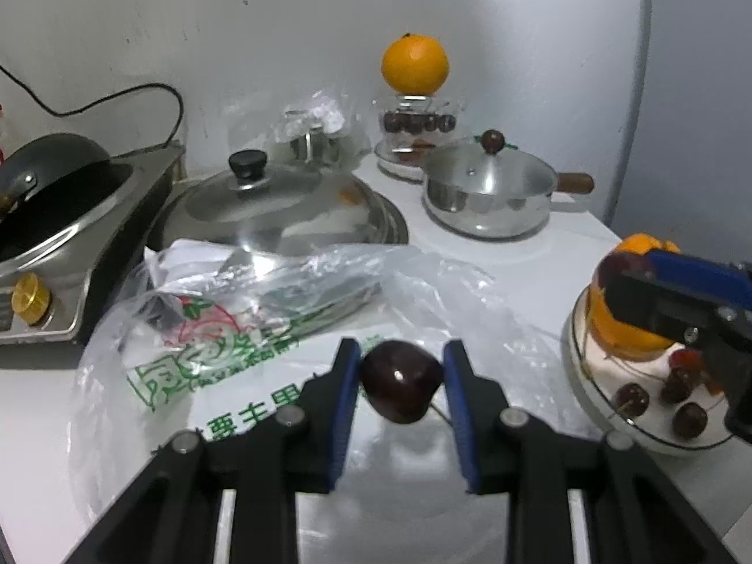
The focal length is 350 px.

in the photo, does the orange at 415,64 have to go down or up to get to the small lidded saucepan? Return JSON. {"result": "down"}
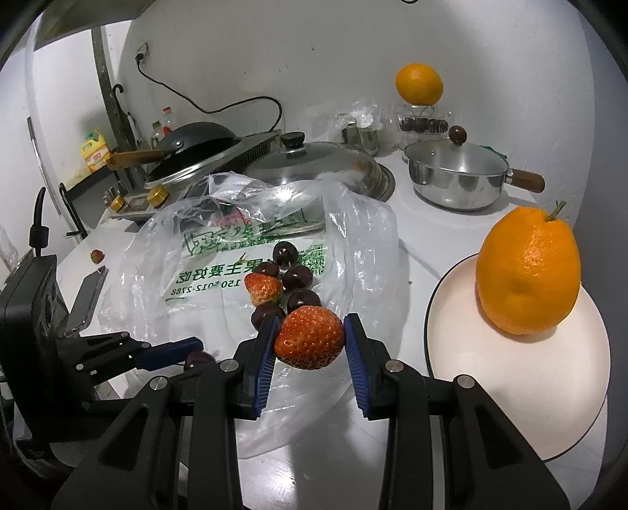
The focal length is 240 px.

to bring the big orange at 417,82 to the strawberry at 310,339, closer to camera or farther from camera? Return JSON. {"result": "closer"}
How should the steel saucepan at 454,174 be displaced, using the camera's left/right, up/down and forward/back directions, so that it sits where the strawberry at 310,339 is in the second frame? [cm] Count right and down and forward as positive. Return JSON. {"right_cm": -17.9, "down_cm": 13.8, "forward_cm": -14.8}
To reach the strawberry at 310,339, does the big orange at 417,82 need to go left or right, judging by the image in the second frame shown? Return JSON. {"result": "left"}
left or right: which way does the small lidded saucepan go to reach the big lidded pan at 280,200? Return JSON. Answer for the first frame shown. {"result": "left"}
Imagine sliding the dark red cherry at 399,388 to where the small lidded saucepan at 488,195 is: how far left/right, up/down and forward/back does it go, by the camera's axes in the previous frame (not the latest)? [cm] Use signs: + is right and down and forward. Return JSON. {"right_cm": 8.8, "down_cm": -10.7, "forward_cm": 23.5}
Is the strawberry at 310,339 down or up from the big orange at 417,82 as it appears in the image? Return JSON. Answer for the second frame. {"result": "down"}
